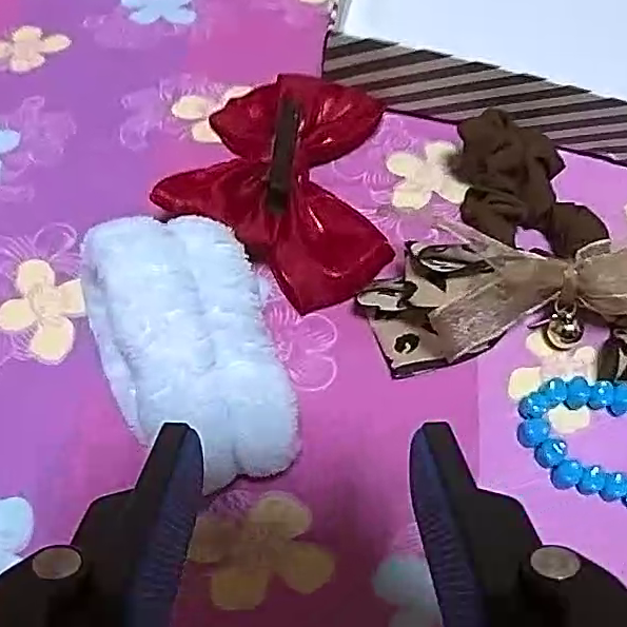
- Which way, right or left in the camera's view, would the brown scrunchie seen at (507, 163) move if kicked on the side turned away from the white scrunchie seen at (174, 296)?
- Left.
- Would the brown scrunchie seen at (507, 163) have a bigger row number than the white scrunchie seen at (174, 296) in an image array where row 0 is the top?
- No.
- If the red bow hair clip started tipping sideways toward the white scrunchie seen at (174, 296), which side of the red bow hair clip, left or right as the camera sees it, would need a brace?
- Left.
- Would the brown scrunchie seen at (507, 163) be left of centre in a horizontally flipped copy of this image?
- Yes.
